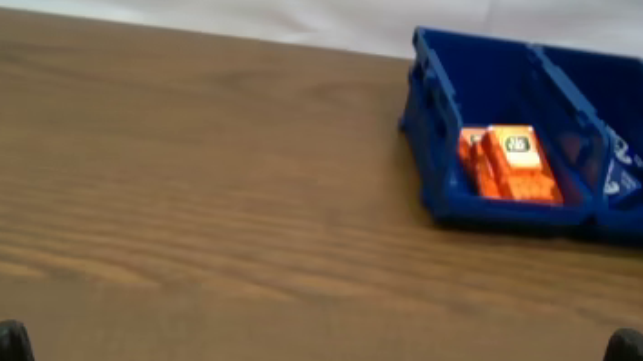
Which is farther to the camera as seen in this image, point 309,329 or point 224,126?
point 224,126

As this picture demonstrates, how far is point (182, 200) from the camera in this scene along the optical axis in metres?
0.381

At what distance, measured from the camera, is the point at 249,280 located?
0.335 metres

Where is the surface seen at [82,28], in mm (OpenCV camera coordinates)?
(-236, -151, 568)

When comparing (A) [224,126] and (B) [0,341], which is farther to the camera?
(A) [224,126]

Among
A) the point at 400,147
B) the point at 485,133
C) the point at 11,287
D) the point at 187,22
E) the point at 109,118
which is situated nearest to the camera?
the point at 11,287

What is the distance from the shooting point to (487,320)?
0.339 m

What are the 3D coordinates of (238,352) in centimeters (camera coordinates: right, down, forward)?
(-4.1, 8.5, 29.5)

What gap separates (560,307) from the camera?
35.6 cm

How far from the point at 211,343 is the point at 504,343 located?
157 millimetres

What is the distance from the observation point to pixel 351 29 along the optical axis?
60.2 cm

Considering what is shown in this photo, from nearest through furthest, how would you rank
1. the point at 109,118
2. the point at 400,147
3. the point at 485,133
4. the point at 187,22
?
the point at 485,133 → the point at 109,118 → the point at 400,147 → the point at 187,22

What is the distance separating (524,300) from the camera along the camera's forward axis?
1.166ft

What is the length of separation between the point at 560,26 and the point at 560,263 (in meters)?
0.316

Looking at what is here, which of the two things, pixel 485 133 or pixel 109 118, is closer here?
pixel 485 133

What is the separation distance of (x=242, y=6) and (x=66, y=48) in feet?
0.572

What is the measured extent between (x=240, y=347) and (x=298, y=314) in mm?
38

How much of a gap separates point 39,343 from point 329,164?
231mm

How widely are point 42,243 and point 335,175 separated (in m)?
0.199

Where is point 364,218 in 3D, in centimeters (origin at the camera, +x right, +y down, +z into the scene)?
(2.8, 2.5, 39.6)

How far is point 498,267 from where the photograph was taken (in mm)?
376

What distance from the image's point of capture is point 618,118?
0.500m

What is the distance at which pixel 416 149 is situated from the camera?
447 millimetres
